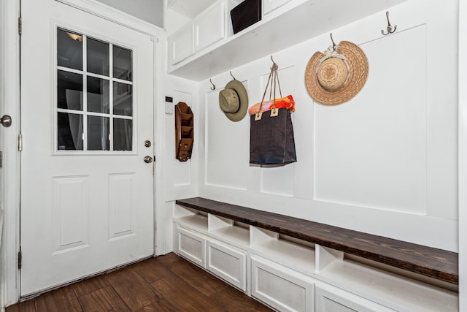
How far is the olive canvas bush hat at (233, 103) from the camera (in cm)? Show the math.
Endpoints: (234, 78), (234, 122)
Real size: about 38.2 cm
Size in pixels = 122 - 78 = 44 px
Focal length: about 250 px
Distance = focal length * real size / size in pixels = 250 * 38.2 / 44 = 217.0 cm
